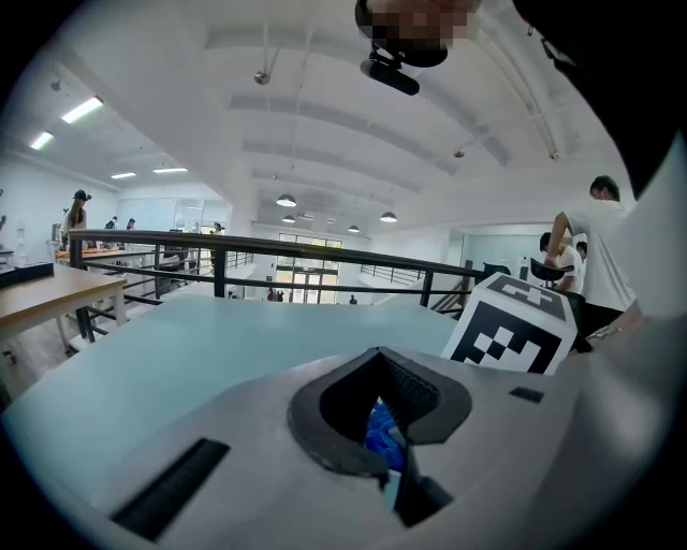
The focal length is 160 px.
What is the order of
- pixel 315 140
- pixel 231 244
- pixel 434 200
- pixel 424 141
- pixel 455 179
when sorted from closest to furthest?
pixel 231 244 < pixel 424 141 < pixel 315 140 < pixel 455 179 < pixel 434 200

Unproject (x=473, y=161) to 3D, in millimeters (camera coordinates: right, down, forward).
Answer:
(3195, -2667, 2826)

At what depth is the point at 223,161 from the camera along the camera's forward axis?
2.81m

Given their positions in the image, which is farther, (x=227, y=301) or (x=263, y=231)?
(x=263, y=231)

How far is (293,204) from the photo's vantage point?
4002 millimetres

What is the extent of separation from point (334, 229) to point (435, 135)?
511.7 centimetres

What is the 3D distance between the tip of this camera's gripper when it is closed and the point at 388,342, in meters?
0.39

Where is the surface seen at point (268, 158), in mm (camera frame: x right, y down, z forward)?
(-2064, -3188, 3796)

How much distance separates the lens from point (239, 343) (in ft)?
1.06

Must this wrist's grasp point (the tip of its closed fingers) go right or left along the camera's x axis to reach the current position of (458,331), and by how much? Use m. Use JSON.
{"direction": "right", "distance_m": 0.066}

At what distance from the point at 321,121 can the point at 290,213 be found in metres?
4.16

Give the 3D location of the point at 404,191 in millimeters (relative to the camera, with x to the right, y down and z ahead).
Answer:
(2113, -2721, 5007)

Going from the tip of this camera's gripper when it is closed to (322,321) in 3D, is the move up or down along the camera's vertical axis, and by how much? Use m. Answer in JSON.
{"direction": "down", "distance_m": 0.119}

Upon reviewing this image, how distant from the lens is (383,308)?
775 mm

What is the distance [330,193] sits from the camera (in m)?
5.75

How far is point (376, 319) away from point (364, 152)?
438.5cm

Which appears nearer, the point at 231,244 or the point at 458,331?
the point at 458,331

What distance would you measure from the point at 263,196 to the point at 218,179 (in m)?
2.99

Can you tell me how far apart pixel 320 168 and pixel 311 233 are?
295.8cm

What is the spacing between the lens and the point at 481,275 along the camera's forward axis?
1269mm

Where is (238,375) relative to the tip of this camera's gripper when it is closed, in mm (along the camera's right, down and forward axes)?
(-191, 132, 120)

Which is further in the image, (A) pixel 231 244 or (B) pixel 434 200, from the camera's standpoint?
(B) pixel 434 200

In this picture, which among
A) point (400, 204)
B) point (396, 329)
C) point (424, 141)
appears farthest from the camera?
point (400, 204)

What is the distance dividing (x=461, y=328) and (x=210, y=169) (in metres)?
4.27

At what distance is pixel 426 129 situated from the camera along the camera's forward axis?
2465 millimetres

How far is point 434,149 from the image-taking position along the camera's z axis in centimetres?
297.9

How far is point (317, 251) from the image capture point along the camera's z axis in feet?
2.84
